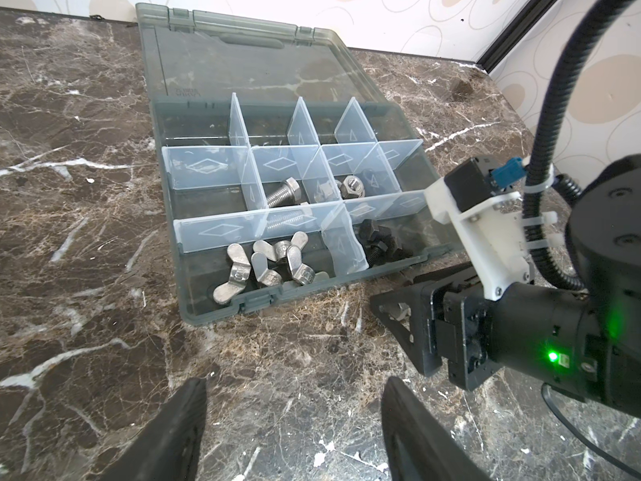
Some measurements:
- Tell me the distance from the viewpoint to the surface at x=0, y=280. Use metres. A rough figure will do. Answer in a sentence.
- In this image, the depth of the surface at x=0, y=280 is roughly 0.18 m.
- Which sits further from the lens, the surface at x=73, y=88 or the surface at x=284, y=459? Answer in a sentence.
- As for the surface at x=284, y=459 and the surface at x=73, y=88, the farther away is the surface at x=73, y=88.
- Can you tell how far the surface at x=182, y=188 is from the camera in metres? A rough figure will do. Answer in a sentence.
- The surface at x=182, y=188 has a depth from the camera of 0.25 m.
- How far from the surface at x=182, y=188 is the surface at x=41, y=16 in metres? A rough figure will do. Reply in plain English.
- Straight-line distance, the surface at x=41, y=16 to the surface at x=182, y=188: 0.27 m.
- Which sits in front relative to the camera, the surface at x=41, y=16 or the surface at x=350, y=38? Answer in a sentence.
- Between the surface at x=41, y=16 and the surface at x=350, y=38, the one closer to the camera is the surface at x=41, y=16.
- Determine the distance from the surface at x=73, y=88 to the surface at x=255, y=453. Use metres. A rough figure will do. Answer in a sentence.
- In the real scene, the surface at x=73, y=88 and the surface at x=255, y=453 are separated by 0.37 m, point to point.
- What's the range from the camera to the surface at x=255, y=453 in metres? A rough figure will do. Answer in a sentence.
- The estimated depth of the surface at x=255, y=453 from the camera is 0.20 m.
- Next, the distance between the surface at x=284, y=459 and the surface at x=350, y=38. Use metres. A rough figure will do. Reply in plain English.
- Straight-line distance, the surface at x=284, y=459 to the surface at x=350, y=38: 0.60 m.
